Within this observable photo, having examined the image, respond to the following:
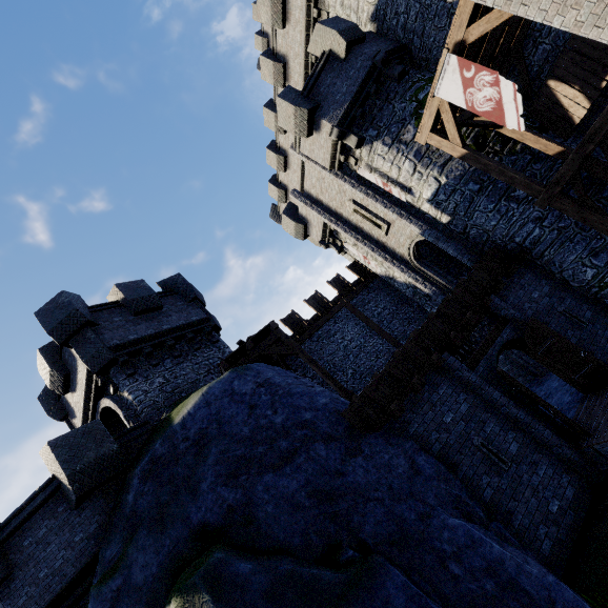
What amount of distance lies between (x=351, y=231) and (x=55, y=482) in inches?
619

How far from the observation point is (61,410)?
1583cm

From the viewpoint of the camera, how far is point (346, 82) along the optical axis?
14.7 m

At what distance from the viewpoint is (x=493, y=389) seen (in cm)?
944

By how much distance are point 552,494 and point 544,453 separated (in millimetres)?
955

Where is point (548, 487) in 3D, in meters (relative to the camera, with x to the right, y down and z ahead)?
(6.14, 4.60, 8.27)

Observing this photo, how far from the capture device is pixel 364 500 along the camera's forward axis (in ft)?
23.5

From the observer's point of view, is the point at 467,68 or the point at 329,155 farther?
the point at 329,155

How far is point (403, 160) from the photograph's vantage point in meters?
14.1

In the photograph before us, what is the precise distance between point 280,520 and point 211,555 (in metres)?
1.48

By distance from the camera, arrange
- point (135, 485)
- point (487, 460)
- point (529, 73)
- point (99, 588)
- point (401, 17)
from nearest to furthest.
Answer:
point (99, 588) < point (487, 460) < point (135, 485) < point (529, 73) < point (401, 17)

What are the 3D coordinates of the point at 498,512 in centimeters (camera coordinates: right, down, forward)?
(466, 500, 795)

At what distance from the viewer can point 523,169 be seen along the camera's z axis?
11981 millimetres

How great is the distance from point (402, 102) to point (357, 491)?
1457 cm

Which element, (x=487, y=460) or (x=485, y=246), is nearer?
(x=487, y=460)

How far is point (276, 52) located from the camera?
19937mm

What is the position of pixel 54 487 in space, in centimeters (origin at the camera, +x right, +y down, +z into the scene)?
(-691, 509, 965)

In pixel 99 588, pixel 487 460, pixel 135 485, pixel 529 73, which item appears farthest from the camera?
pixel 529 73

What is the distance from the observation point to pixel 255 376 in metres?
10.7

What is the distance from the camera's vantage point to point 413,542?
6423mm

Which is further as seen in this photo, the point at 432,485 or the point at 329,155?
the point at 329,155

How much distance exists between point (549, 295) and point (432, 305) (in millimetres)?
6374

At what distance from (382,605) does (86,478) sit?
8.26 metres
